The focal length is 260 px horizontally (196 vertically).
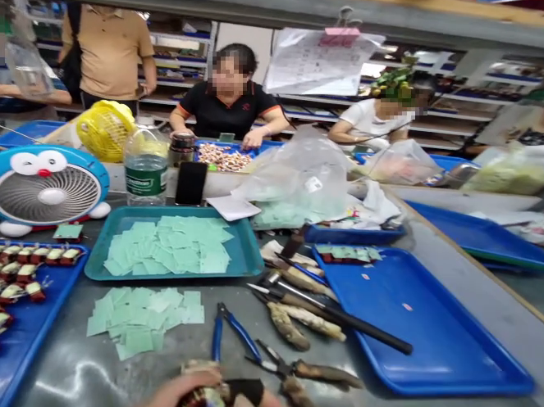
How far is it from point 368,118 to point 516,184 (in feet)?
2.559

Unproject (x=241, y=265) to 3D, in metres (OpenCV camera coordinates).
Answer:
(-0.069, 0.173, 0.552)

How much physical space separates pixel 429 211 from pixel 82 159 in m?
1.034

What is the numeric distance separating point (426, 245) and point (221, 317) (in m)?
0.528

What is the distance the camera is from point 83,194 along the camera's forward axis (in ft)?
1.561

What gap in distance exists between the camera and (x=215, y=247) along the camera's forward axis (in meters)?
0.572

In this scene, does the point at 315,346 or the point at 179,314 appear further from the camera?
the point at 315,346

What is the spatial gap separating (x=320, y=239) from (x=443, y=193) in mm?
520

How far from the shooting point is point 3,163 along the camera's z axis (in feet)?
1.132

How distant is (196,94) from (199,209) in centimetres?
91.5

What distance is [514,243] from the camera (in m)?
0.983

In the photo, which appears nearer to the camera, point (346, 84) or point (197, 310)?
point (346, 84)

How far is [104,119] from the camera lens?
2.089ft

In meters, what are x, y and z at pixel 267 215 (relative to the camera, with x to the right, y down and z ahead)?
(-0.016, 0.040, 0.658)

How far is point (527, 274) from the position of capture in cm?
88.3

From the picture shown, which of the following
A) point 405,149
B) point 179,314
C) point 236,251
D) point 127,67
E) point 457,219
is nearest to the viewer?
point 179,314

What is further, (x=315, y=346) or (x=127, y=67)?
(x=127, y=67)

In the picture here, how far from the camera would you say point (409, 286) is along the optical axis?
0.674 metres

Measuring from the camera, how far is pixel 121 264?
18.37 inches

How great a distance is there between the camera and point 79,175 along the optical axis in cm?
44.9

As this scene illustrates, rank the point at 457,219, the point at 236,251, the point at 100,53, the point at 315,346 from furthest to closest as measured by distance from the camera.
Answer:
the point at 100,53
the point at 457,219
the point at 236,251
the point at 315,346

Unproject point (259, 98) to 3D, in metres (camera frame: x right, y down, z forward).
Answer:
(-0.066, -0.675, 1.240)

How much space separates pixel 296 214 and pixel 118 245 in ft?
1.365
